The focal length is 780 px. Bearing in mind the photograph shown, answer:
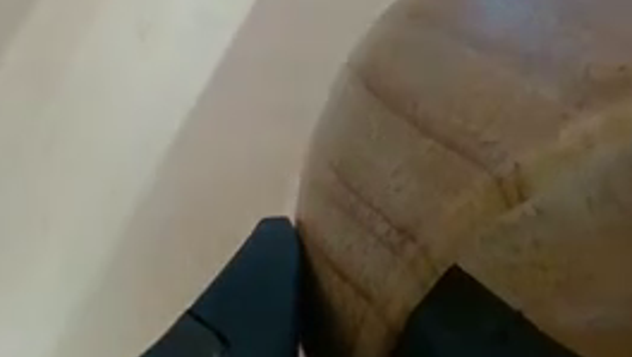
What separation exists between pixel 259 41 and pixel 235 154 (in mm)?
43

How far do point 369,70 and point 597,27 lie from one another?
0.031m

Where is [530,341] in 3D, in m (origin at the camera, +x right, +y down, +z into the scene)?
(0.019, 0.014, 0.071)

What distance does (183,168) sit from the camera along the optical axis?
27.9cm

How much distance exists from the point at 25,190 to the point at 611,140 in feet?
0.771

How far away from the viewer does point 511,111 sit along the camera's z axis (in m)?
0.078

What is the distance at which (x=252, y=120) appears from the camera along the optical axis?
0.284 m

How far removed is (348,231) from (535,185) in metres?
0.022

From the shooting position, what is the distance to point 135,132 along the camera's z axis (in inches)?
10.85

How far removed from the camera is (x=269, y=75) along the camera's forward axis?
285mm

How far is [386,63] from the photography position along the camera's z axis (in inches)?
3.87

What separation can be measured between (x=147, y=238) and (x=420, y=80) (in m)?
0.202

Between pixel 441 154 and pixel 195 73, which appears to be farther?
pixel 195 73

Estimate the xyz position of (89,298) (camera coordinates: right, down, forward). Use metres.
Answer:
(-0.080, 0.042, 0.272)

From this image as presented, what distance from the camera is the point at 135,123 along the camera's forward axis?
0.905 ft

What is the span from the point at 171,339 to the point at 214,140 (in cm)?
21.5

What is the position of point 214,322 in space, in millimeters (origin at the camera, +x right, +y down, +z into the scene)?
(-10, 13, 73)

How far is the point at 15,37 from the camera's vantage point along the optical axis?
10.56 inches

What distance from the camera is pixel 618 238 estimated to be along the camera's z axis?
0.132 metres
